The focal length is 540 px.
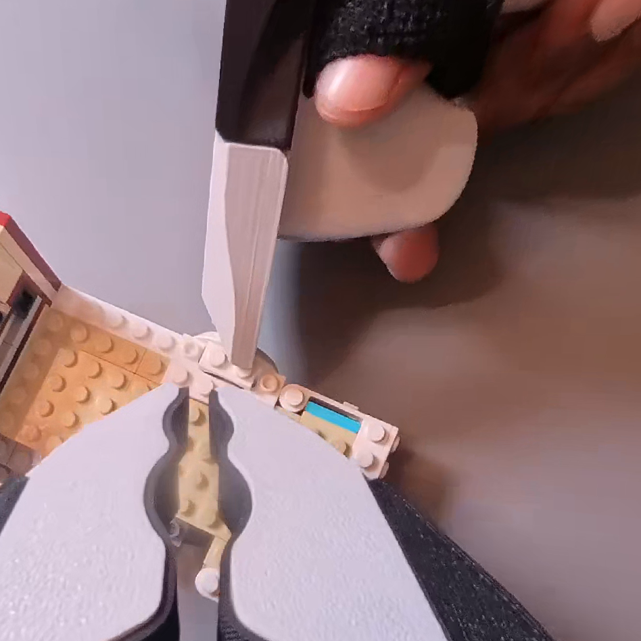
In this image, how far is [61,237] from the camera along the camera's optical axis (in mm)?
180

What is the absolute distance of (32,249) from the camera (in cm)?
13.1

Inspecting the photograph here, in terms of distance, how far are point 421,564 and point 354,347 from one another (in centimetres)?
10.7

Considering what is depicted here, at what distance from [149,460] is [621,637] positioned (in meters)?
0.153

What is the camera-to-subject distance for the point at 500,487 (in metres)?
0.174

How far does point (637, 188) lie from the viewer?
21.2 cm

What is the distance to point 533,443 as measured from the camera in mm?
180

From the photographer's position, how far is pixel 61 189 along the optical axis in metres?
0.186

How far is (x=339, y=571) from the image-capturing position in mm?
75

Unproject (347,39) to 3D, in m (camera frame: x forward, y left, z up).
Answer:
(0.111, -0.003, 0.048)

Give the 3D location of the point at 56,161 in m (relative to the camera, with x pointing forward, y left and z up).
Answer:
(0.189, 0.093, 0.055)

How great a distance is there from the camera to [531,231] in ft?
0.665

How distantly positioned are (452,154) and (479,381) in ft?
0.250

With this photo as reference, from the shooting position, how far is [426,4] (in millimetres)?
109

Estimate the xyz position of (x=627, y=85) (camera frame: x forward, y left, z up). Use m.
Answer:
(0.223, -0.095, 0.072)
